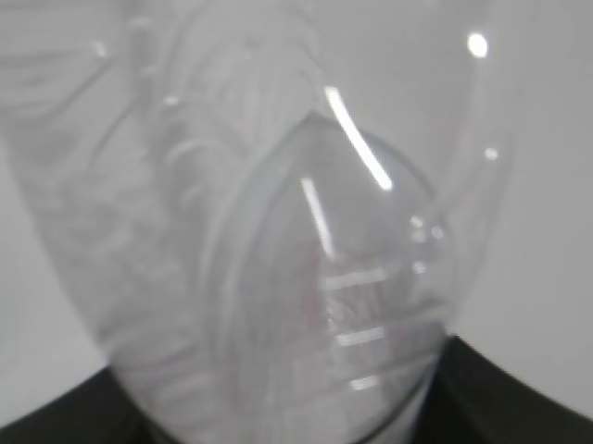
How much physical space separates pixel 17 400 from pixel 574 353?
0.37 m

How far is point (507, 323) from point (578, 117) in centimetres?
16.2

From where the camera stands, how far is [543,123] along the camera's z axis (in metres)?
0.34

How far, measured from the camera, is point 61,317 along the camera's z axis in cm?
32.3

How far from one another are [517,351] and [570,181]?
0.13 metres

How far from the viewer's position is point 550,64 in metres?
0.35

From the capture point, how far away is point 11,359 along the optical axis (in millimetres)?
283

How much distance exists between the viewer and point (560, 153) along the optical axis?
33.5cm

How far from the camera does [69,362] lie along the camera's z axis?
330 millimetres

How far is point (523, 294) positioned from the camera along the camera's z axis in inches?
12.62

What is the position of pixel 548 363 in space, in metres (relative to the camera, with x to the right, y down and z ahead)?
(0.170, 0.108, 0.312)

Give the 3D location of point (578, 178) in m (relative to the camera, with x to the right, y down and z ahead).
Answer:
(0.204, -0.019, 0.335)

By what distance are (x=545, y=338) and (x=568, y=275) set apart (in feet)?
0.16

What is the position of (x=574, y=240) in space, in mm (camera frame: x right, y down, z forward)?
(196, 25, 327)

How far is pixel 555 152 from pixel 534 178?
0.03 metres

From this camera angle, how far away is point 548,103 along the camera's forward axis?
1.128 ft

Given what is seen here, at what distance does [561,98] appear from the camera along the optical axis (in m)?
0.34
